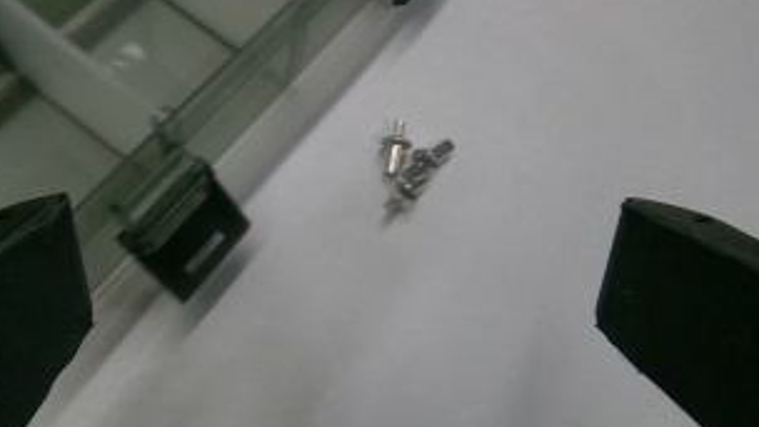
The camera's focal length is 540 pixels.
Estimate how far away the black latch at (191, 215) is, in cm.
12.6
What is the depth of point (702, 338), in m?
0.073
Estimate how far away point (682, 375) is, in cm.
7.7
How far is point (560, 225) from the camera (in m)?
0.164
